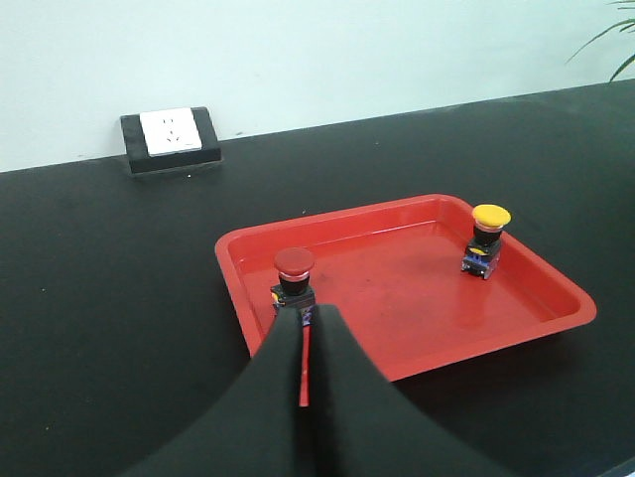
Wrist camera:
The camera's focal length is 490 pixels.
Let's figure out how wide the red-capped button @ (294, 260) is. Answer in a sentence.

I'd estimate 37 mm.

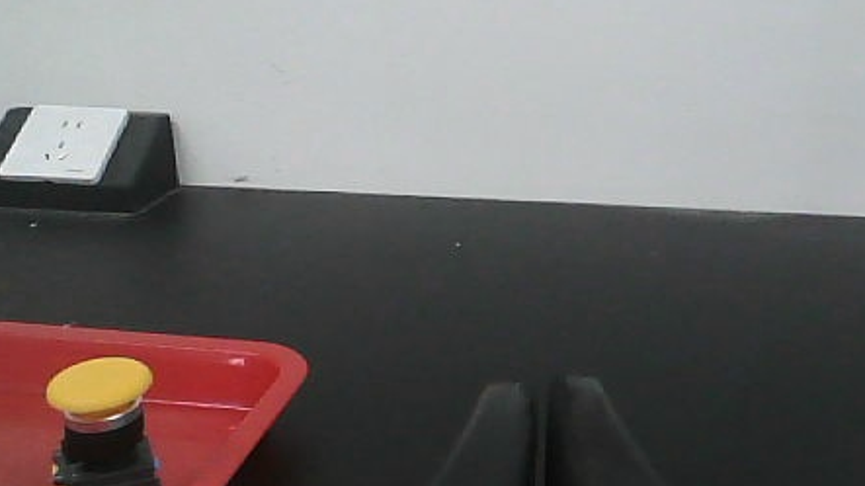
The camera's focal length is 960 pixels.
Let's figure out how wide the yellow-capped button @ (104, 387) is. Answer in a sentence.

I'd estimate 39 mm.

